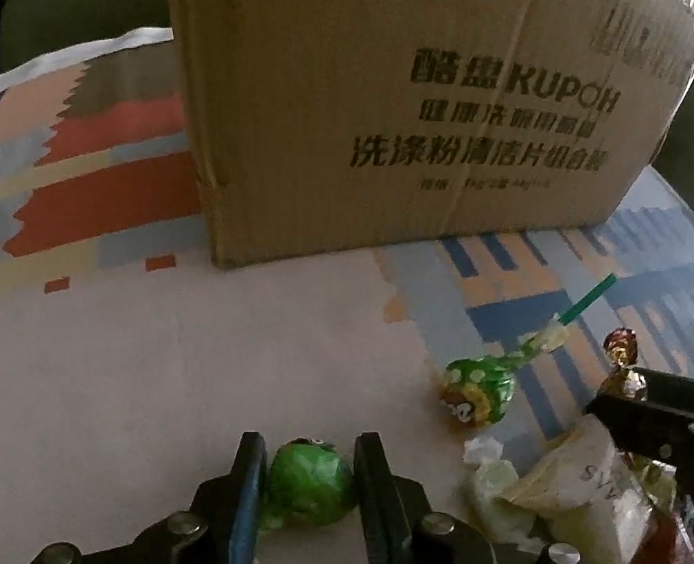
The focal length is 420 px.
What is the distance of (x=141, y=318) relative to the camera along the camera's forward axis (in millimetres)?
151

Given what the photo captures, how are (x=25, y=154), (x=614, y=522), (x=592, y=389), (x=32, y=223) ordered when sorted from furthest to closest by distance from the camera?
1. (x=25, y=154)
2. (x=32, y=223)
3. (x=592, y=389)
4. (x=614, y=522)

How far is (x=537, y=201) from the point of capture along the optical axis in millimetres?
194

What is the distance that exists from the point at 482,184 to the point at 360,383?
9.9 centimetres

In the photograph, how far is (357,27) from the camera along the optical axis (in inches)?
4.10

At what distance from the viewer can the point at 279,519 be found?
10.1 cm

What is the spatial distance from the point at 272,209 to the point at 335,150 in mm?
32

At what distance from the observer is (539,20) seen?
0.112 meters

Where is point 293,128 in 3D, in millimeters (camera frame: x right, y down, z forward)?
(-16, -49, 126)

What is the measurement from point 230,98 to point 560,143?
0.449 ft

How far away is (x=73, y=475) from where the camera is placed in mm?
107

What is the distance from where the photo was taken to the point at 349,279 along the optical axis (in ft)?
0.574

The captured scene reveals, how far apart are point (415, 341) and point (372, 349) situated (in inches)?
0.70

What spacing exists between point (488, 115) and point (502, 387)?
3.79 inches

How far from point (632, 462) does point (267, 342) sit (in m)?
0.140

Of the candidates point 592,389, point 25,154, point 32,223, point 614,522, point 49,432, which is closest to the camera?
point 614,522

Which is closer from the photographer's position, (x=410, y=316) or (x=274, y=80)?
(x=274, y=80)

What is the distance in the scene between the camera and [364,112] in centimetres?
12.9

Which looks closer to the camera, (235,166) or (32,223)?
(235,166)

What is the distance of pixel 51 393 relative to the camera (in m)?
0.125

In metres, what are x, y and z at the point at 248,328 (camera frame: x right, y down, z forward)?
(-0.037, 0.017, 0.154)

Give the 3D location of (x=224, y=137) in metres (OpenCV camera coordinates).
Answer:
(-0.037, -0.045, 0.121)

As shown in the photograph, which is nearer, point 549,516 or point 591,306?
point 549,516
